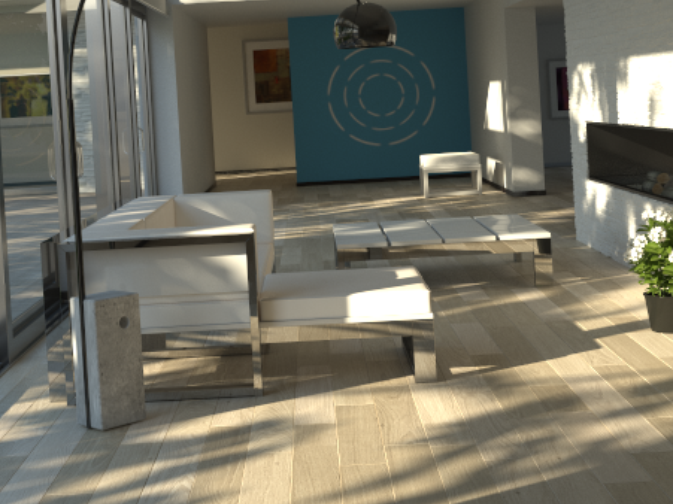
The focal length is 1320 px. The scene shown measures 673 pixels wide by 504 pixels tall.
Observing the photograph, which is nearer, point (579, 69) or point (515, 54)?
point (579, 69)

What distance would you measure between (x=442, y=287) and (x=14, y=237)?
8.58 ft

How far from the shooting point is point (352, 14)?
573 cm

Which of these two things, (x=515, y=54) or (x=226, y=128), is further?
(x=226, y=128)

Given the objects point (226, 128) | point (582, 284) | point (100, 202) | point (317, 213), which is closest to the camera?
point (582, 284)

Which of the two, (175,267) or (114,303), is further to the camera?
(175,267)

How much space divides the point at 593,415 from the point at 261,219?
2.94 metres

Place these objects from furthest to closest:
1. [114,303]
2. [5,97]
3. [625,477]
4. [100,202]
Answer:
[100,202]
[5,97]
[114,303]
[625,477]

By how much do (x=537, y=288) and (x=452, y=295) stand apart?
0.50m

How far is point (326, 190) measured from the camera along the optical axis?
1628cm

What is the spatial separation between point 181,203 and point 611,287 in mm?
2447

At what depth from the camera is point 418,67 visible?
55.8ft

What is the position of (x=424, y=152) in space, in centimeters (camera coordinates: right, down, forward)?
(114, -129, 1715)

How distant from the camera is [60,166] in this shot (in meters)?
7.76

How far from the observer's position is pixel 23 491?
413 cm

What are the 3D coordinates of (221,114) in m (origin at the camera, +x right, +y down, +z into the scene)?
(-1.82, -2.19, 20.85)

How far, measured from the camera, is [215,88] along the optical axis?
20799 millimetres

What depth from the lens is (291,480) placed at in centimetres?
411

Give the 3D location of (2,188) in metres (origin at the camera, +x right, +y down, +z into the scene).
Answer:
(-1.56, -0.29, 6.10)

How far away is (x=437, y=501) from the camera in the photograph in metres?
3.84

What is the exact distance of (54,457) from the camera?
4.51 metres

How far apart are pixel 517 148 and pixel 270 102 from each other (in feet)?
25.5

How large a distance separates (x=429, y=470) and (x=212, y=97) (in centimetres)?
1711
